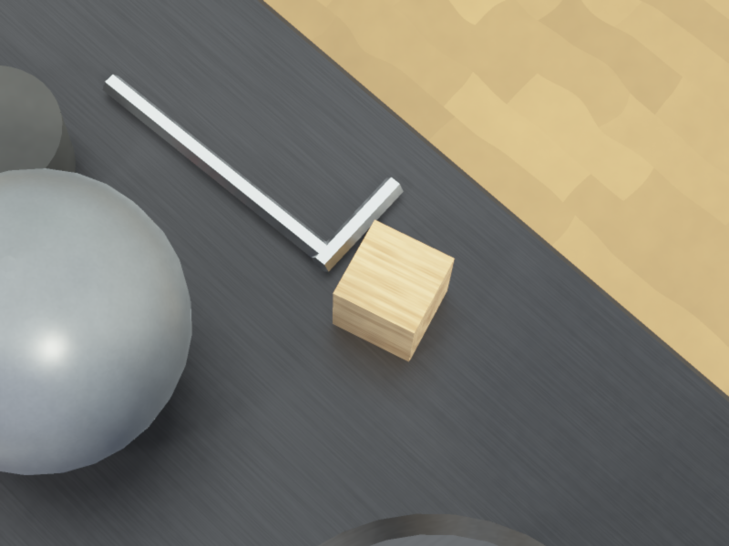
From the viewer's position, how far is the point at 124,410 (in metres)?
0.305

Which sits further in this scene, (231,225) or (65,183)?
(231,225)

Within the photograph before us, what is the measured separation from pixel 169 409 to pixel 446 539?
0.145 meters

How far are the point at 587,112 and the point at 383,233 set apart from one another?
1083 millimetres

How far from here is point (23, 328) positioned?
0.289 m

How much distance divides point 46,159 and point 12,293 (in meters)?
0.068

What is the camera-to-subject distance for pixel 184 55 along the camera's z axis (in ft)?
1.266

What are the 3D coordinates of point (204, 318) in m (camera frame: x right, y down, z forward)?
(-0.039, 0.011, 0.359)

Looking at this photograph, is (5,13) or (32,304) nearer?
(32,304)

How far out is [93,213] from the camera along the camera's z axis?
304mm

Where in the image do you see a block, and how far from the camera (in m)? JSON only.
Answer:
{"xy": [391, 290], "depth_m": 0.341}

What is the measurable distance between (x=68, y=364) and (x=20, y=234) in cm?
2.8

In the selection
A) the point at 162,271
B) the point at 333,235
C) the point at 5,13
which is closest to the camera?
the point at 162,271

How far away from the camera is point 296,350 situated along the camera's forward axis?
14.05 inches

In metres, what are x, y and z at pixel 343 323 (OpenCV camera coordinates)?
(-0.005, 0.012, 0.356)

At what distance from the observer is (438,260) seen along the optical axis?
344 mm

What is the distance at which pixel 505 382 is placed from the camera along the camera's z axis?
35.5 centimetres

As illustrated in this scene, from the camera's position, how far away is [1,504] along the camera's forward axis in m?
0.341
